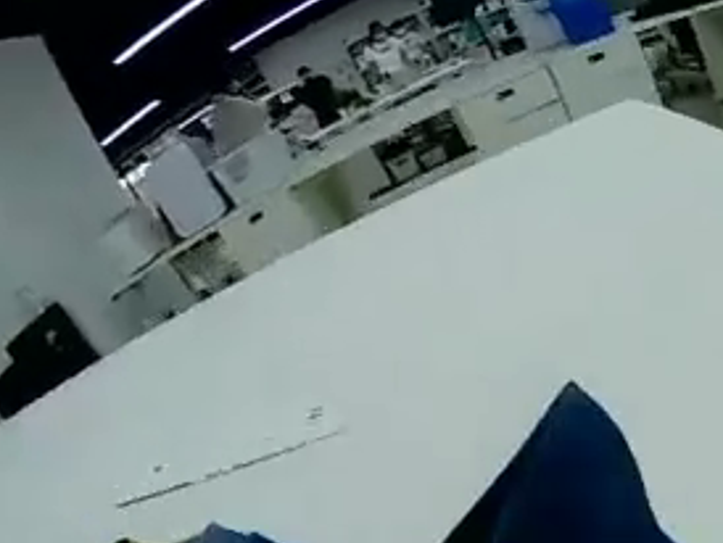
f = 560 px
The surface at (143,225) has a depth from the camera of 254 centimetres.
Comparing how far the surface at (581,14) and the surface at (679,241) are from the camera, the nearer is the surface at (679,241).
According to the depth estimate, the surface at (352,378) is 49 centimetres from the camera.
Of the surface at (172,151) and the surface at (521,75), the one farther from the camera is the surface at (172,151).
